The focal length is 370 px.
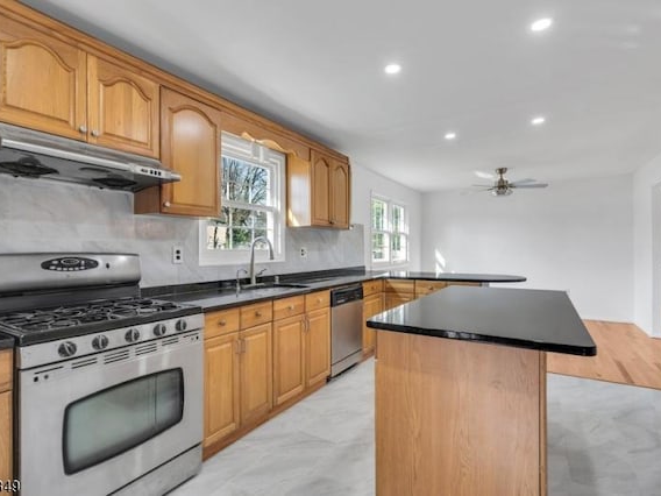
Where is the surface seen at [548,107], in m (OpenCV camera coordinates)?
(1.88, -1.21, 3.20)

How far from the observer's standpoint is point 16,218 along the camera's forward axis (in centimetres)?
192

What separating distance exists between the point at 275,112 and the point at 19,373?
103 inches

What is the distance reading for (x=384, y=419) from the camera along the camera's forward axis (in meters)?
1.61

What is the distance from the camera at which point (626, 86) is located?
2787mm

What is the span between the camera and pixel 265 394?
259cm

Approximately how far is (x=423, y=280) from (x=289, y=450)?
2.46 metres

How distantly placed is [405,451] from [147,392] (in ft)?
4.05

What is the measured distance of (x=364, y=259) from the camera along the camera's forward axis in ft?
17.8

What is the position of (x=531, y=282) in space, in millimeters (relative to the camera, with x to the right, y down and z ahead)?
(3681, 630, 6813)

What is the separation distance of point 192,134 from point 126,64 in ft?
1.75

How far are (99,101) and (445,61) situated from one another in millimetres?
2066

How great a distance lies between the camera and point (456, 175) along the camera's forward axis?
6.10 m

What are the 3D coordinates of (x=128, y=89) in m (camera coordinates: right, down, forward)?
(-1.14, -0.90, 2.10)

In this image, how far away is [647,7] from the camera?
1.89m

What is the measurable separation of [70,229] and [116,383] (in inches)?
39.7

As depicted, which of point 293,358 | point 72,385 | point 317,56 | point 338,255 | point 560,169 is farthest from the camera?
point 560,169

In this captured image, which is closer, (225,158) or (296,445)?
(296,445)

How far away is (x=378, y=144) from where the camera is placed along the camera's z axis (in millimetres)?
4357

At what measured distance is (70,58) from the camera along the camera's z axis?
185cm

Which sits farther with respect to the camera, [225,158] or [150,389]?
[225,158]

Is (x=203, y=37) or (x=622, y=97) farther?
(x=622, y=97)

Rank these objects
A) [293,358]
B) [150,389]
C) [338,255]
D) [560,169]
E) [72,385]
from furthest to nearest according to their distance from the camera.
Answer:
[560,169] > [338,255] > [293,358] > [150,389] > [72,385]
